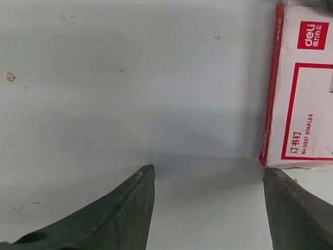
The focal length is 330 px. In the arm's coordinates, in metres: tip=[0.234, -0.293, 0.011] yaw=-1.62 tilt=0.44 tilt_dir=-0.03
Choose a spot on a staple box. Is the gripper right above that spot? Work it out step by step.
Staple box: pixel (321, 93)
Going straight down, the gripper lands at: (208, 146)
Gap right in the image ≈ 0.043 m
Gap up in the image ≈ 0.032 m
Image right, in the arm's axes = (cos(yaw), sin(yaw)) = (cos(-1.62), sin(-1.62)) = (-0.049, -0.999)
Image up, in the arm's axes = (-sin(yaw), cos(yaw)) = (0.999, -0.049)
Move = gap right · image right + gap up · image up = 0.043 · (-0.049, -0.999) + 0.032 · (0.999, -0.049) = (0.030, -0.045) m
Target = tip + move = (0.234, -0.293) + (0.030, -0.045) = (0.264, -0.338) m
Distance to move = √(0.030² + (-0.045)²) = 0.054 m
Lined up (within 0.02 m)? 0.054 ≥ 0.02, so no
